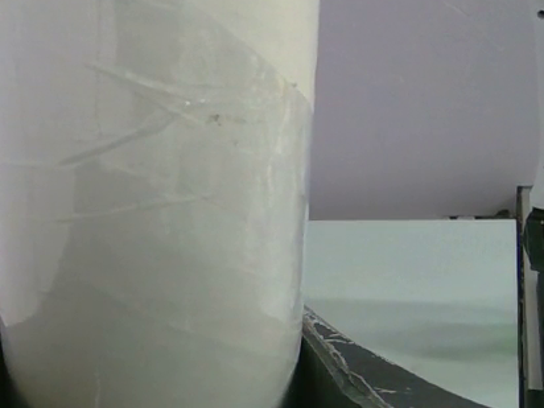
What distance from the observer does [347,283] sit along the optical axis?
675mm

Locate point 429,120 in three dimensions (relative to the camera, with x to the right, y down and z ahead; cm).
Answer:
(20.3, -10.9, 80.6)

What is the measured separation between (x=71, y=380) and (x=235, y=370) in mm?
26

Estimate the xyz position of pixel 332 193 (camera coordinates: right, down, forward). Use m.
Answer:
(0.086, -0.015, 0.892)

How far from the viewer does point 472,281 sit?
64.6cm

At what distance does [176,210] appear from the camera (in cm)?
8.0

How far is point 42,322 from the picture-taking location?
0.273 ft

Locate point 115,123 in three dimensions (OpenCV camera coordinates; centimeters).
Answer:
(-2.1, -1.1, 7.5)

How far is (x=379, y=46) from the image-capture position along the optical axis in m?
0.782

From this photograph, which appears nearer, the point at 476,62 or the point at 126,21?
the point at 126,21

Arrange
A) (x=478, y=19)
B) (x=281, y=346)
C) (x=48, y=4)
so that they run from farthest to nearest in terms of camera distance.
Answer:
(x=478, y=19) → (x=281, y=346) → (x=48, y=4)

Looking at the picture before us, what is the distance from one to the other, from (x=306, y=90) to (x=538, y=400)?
18.40 inches

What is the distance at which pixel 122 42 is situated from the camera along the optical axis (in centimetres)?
7.3

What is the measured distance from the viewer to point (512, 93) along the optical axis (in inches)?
30.08

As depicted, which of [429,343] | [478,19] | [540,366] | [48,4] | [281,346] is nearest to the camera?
[48,4]

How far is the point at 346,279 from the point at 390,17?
0.337 meters

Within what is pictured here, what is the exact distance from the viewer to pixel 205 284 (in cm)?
8.4

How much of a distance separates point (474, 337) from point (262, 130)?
0.531 meters

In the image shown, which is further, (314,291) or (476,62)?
(476,62)

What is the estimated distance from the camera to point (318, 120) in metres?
0.848

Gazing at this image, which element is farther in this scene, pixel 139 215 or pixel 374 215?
pixel 374 215

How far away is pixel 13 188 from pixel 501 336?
55.3cm
